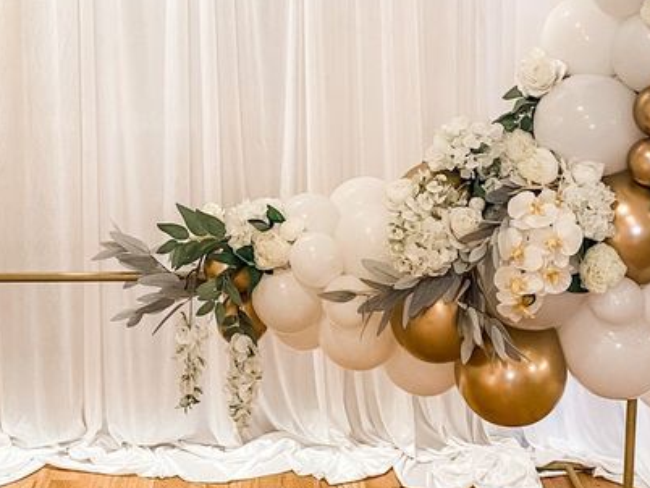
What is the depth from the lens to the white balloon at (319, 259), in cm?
260.2
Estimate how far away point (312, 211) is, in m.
2.68
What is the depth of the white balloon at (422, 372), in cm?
261.7
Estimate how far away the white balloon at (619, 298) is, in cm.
236.5
